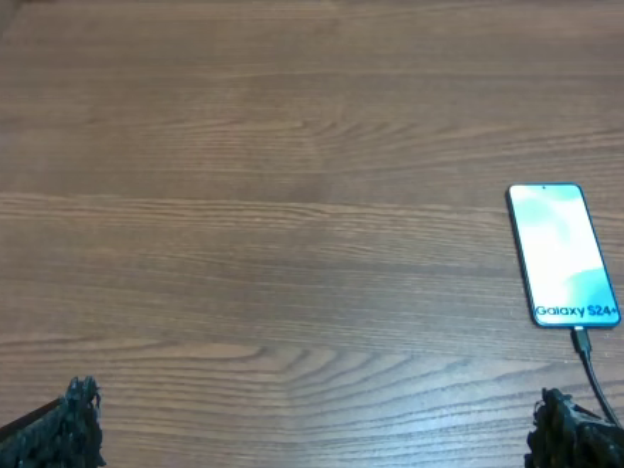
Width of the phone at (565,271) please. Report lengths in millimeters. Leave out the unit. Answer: 76
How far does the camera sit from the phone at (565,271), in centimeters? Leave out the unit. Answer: 43.1
